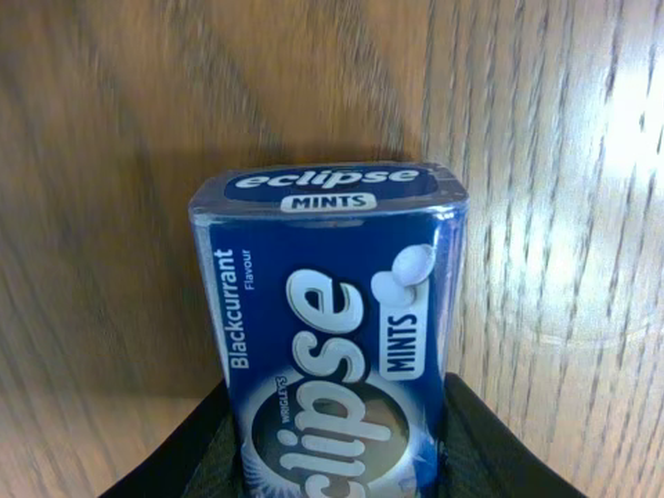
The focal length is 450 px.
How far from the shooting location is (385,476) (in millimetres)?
75

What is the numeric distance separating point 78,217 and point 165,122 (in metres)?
0.026

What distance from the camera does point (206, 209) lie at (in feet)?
0.203

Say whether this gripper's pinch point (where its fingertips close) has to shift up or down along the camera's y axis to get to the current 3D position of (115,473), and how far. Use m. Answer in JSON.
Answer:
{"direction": "down", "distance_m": 0.022}

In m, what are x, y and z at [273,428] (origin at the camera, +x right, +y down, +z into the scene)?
(-0.009, 0.029, 0.072)

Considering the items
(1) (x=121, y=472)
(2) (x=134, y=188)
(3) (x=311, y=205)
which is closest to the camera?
(3) (x=311, y=205)

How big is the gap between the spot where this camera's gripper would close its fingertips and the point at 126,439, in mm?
52

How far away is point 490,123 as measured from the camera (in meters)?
0.077

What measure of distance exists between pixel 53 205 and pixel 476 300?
0.275 feet

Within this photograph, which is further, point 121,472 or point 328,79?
point 121,472

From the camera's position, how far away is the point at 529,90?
0.244 feet

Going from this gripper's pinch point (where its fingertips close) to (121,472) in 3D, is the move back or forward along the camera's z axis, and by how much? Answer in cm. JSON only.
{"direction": "forward", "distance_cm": 1.8}

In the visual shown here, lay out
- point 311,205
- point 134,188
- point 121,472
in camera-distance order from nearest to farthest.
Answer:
point 311,205 < point 134,188 < point 121,472

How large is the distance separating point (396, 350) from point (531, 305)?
0.041 m

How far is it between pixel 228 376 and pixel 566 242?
67mm

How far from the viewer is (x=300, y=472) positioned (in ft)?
0.247

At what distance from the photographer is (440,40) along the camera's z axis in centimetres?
7.2

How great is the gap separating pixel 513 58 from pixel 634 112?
0.023m

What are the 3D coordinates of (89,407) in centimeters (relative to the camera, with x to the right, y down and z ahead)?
(-5.6, 3.7, 10.4)

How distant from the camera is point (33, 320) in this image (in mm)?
94

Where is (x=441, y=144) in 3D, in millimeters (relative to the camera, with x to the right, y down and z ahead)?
(19, -18, 78)

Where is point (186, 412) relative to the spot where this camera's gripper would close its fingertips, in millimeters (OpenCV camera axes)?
(-34, 4, 9)

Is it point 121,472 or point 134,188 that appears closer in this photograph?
point 134,188

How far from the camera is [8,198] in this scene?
0.271 feet

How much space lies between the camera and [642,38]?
7.1 centimetres
